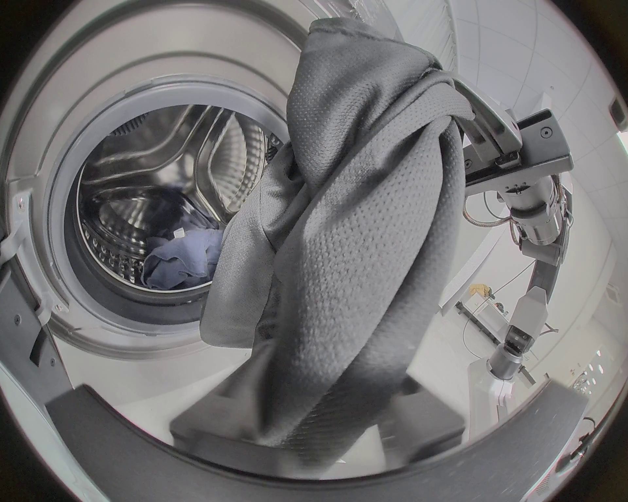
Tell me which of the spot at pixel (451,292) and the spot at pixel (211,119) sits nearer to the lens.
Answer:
The spot at pixel (211,119)
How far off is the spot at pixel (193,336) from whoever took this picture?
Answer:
Approx. 22.5cm
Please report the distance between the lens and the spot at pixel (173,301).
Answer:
Approx. 23.1cm
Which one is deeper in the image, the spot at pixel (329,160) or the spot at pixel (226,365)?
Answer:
The spot at pixel (226,365)
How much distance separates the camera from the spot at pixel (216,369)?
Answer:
Approx. 36.3cm
